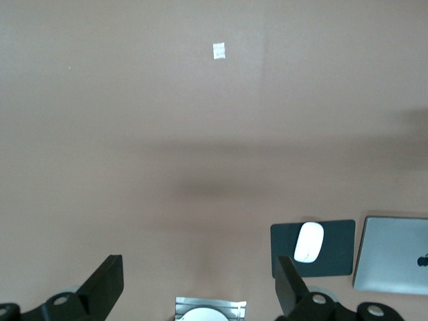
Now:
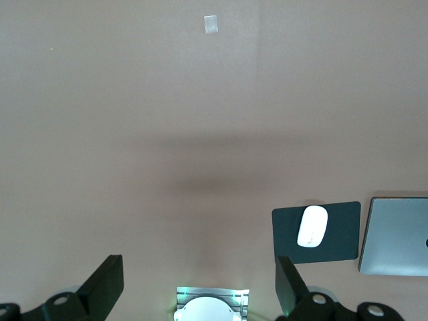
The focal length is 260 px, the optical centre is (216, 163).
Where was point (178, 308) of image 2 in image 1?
[176, 318]
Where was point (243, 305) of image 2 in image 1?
[240, 318]
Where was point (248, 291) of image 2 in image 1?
[245, 303]
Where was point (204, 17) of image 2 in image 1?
[213, 44]
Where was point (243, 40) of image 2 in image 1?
[248, 66]
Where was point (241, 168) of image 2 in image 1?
[242, 185]
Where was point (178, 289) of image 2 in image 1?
[177, 299]
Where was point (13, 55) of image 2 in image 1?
[33, 71]
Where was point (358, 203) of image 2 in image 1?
[353, 221]
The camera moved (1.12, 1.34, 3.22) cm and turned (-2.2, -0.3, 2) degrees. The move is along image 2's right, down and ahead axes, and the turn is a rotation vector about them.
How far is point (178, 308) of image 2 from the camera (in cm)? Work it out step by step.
Same point in image 1: (176, 318)
Lens distortion: small
Without the rotation = (176, 318) rotated by (2.2, 0.3, -2) degrees = (183, 306)
Shift in x = 183 - 178 = 5 px, too small to triangulate
Depth by eye ≈ 73.0 cm
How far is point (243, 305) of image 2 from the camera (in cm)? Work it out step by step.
Same point in image 1: (240, 318)
Lens distortion: small
Without the rotation = (240, 318) rotated by (2.2, 0.3, -2) degrees = (246, 304)
Shift in x = 246 - 243 = 3 px, too small to triangulate
Depth by eye ≈ 71.3 cm
